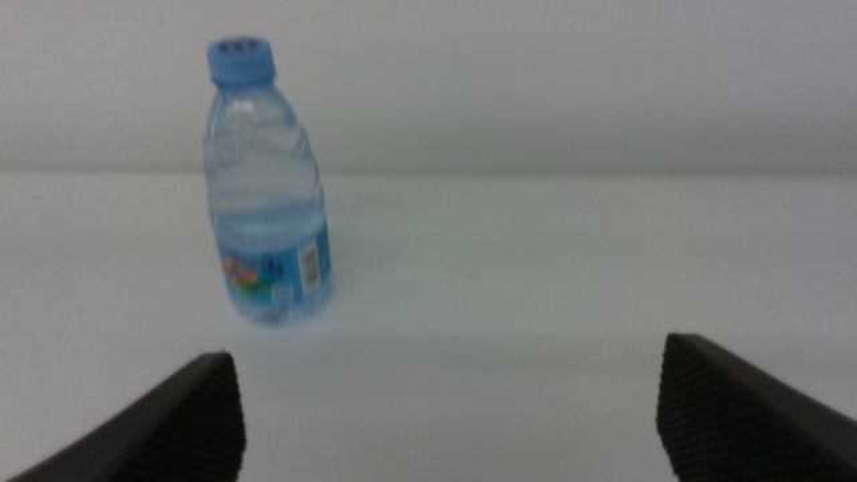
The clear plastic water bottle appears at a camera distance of fourteen inches.
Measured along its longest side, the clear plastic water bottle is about six inches.
